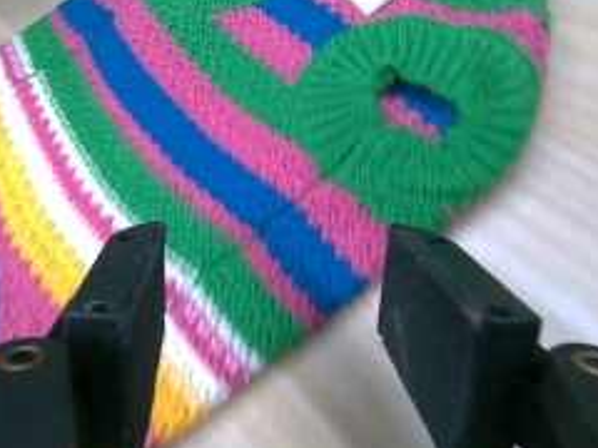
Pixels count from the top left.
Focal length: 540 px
The camera sees the surface at 295,195 at a depth of 149 millimetres.
The camera sees the surface at 103,46 at a depth of 185 millimetres.
The camera sees the surface at 73,73 at a depth of 183 millimetres.
The camera sees the surface at 103,133 at a depth of 171 millimetres.
The camera sees the surface at 175,354 at a depth of 136 millimetres.
The camera sees the surface at 88,113 at a depth of 176 millimetres.
In this image, the depth of the surface at 579,215 is roughly 147 millimetres.
